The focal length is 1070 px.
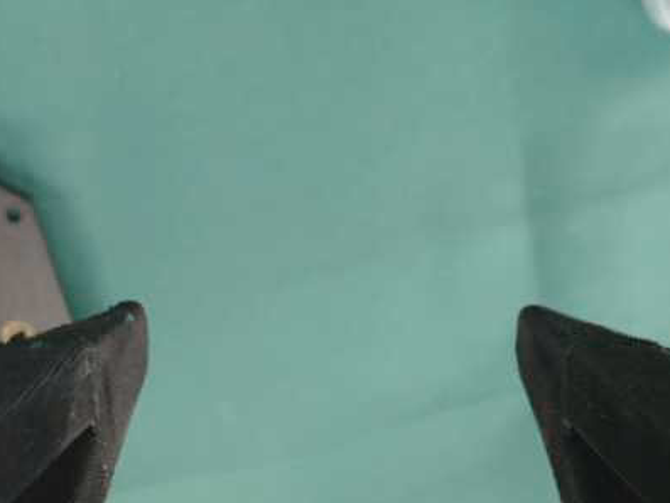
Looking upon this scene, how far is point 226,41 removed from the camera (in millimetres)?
386

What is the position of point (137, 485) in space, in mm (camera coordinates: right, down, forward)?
(-83, 98, 447)

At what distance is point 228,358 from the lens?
0.432m

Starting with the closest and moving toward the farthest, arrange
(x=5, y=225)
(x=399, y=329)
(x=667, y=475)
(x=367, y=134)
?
(x=667, y=475) < (x=5, y=225) < (x=367, y=134) < (x=399, y=329)

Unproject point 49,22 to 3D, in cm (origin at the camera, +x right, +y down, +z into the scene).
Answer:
(-9.9, -7.9, 37.3)

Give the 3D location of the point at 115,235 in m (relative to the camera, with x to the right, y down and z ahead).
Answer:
(-0.083, -0.006, 0.404)

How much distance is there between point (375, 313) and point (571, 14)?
0.138 metres

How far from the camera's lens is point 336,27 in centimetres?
39.1

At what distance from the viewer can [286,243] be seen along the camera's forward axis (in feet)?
1.372

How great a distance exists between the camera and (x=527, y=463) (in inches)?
18.76

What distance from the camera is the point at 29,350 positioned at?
0.134m

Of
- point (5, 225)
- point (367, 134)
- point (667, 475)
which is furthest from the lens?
point (367, 134)

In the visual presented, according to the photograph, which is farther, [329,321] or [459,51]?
[329,321]

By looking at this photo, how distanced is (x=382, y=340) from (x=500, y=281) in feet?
0.177

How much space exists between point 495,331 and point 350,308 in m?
0.064

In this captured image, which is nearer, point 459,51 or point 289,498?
point 459,51

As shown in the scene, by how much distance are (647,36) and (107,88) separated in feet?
0.670

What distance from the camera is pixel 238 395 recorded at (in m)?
0.439

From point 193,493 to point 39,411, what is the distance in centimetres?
34.5

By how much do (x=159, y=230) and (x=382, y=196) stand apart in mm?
87

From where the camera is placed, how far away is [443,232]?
428mm

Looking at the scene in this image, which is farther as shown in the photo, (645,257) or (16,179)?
(645,257)

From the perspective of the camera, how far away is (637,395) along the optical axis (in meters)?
0.117
